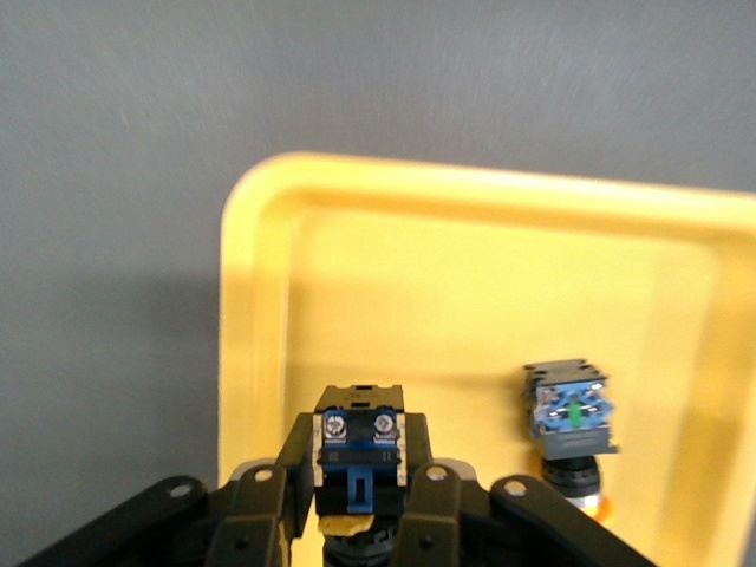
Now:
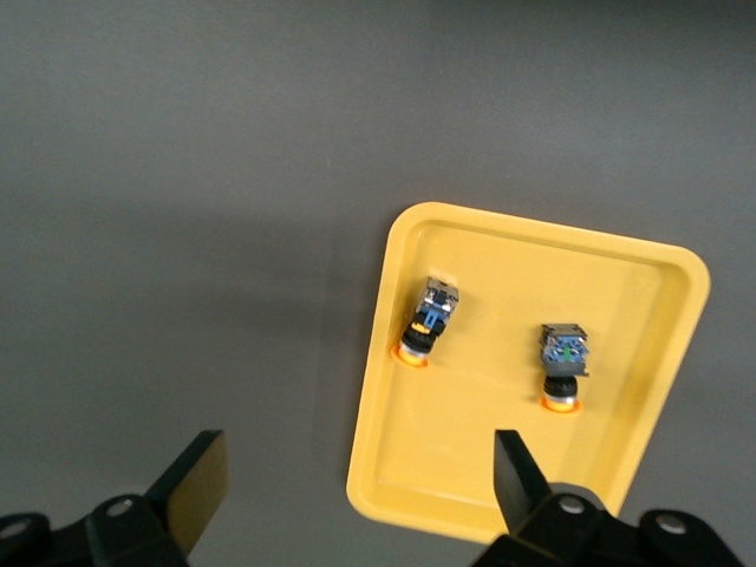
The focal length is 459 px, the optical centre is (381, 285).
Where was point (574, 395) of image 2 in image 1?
[597, 488]
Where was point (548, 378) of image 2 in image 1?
[548, 462]
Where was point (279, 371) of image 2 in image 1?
[95, 490]
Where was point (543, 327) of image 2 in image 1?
[527, 371]
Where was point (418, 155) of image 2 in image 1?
[272, 91]
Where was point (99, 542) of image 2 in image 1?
on the gripper
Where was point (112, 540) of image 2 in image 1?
on the gripper
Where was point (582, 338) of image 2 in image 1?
[599, 383]
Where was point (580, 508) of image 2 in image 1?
on the gripper
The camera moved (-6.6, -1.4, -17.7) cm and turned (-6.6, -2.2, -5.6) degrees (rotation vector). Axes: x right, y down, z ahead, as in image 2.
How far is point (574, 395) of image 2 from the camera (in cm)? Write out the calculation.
Same point in image 1: (597, 488)
Lens distortion: small
Without the rotation = (597, 488) rotated by (6.6, 2.2, 5.6) degrees = (591, 451)
Parallax in y = 451 − 395 = 56 px
Pixels from centre = 451 − 285 = 166 px
Depth = (focal length × move down − pixels from centre × move ahead) / parallax = (459 × (-1.4) − 166 × (-17.7)) / 56 = (-642.6 − (-2938.2)) / 56 = 2295.6 / 56 = 41.0 cm
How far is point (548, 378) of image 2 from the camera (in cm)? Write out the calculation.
Same point in image 1: (548, 462)
Lens distortion: small
Without the rotation = (548, 462) rotated by (6.6, 2.2, 5.6) degrees = (546, 421)
Parallax in y = 421 − 378 = 43 px
Pixels from centre = 421 − 285 = 136 px
Depth = (focal length × move down − pixels from centre × move ahead) / parallax = (459 × (-1.4) − 136 × (-17.7)) / 43 = (-642.6 − (-2407.2)) / 43 = 1764.6 / 43 = 41.0 cm
